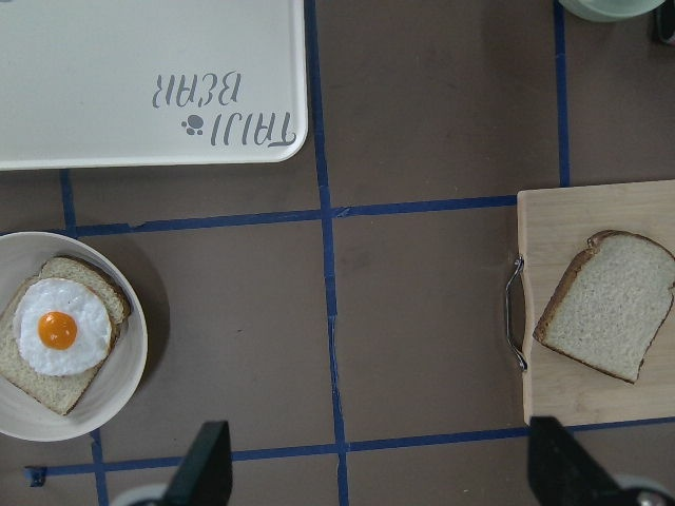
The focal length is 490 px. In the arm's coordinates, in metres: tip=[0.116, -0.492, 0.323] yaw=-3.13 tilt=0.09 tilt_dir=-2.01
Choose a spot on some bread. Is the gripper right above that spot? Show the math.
Bread: pixel (608, 308)
Going straight down, the gripper lands at: (340, 301)
Offset right in the picture ≈ 0.254 m
Offset up in the picture ≈ -0.011 m
Picture right, in the arm's axes = (cos(yaw), sin(yaw)) = (cos(-3.13), sin(-3.13)) = (-1.000, -0.012)
Picture up, in the arm's axes = (-sin(yaw), cos(yaw)) = (0.012, -1.000)
Move = offset right · picture right + offset up · picture up = 0.254 · (-1.000, -0.012) + (-0.011) · (0.012, -1.000) = (-0.254, 0.008) m
Goal = tip + move = (0.116, -0.492) + (-0.254, 0.008) = (-0.138, -0.484) m
Distance to move = √((-0.254)² + 0.008²) = 0.254 m
Lined up (within 0.02 m)? 0.254 ≥ 0.02, so no
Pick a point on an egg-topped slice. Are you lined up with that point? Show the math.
Egg-topped slice: pixel (61, 327)
Going straight down, the gripper lands at: (340, 301)
Offset right in the picture ≈ -0.257 m
Offset up in the picture ≈ -0.012 m
Picture right, in the arm's axes = (cos(yaw), sin(yaw)) = (cos(-3.13), sin(-3.13)) = (-1.000, -0.012)
Picture up, in the arm's axes = (-sin(yaw), cos(yaw)) = (0.012, -1.000)
Move = offset right · picture right + offset up · picture up = -0.257 · (-1.000, -0.012) + (-0.012) · (0.012, -1.000) = (0.257, 0.015) m
Goal = tip + move = (0.116, -0.492) + (0.257, 0.015) = (0.373, -0.477) m
Distance to move = √(0.257² + 0.015²) = 0.257 m
Lined up (within 0.02 m)? 0.257 ≥ 0.02, so no
